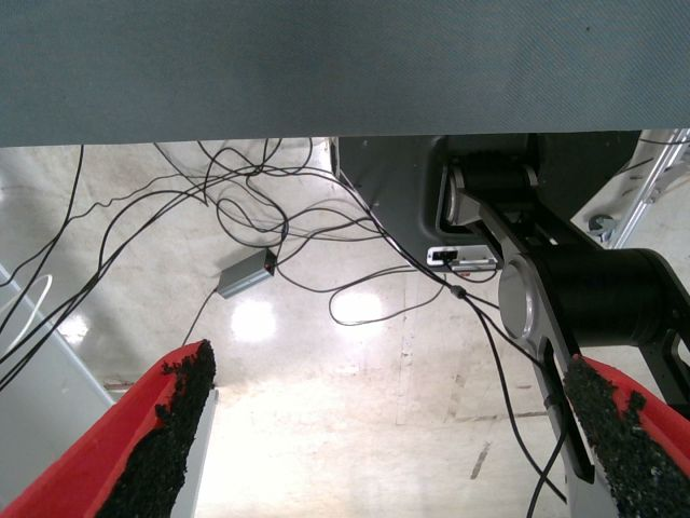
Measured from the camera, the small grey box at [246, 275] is 135.5 cm away.
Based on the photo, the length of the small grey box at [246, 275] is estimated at 22.9 cm.
